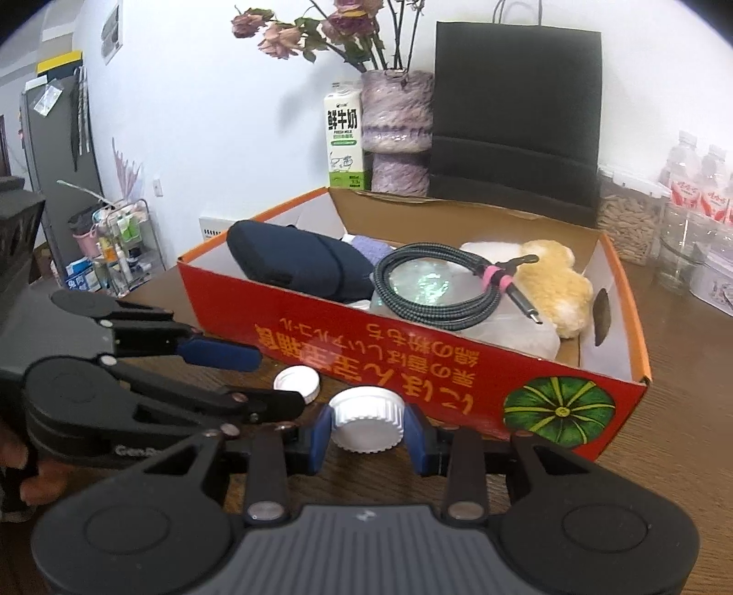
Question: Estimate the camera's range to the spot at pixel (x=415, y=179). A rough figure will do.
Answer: 541 millimetres

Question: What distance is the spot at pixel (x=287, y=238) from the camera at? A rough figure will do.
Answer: 226 millimetres

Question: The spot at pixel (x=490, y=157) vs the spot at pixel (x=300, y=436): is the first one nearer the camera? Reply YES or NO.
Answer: NO

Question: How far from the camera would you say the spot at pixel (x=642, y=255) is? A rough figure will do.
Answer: 364 millimetres

